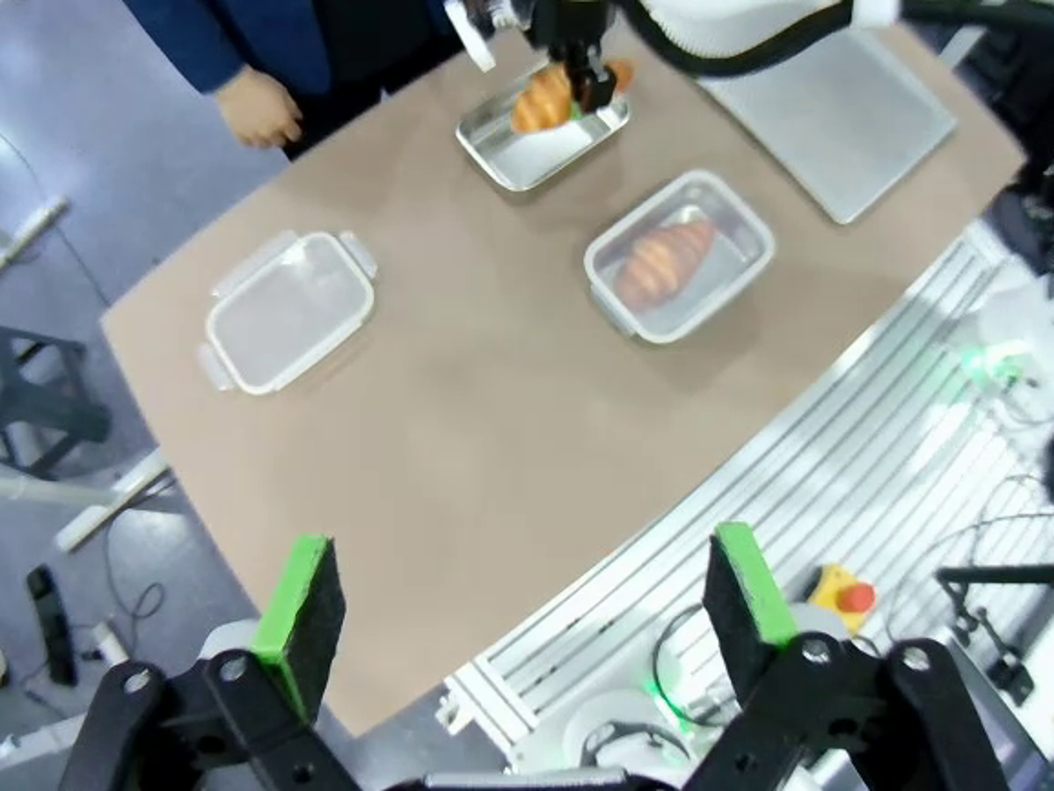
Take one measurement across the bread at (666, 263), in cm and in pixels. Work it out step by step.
Actual size ≈ 7.0 cm
Edges: (637, 241), (688, 279)
Size in the image = √((688 - 637)² + (279 - 241)²) = 64 px
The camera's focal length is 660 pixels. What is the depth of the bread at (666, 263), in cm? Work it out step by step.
Distance from the camera = focal length · actual size / size in the image = 660 · 7.0 / 64 = 72.2 cm
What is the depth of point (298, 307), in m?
0.721
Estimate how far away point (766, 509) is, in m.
0.796
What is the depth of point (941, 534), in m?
0.778
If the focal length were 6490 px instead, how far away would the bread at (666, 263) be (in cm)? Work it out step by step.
Distance from the camera = focal length · actual size / size in the image = 6490 · 7.0 / 64 = 709.8 cm
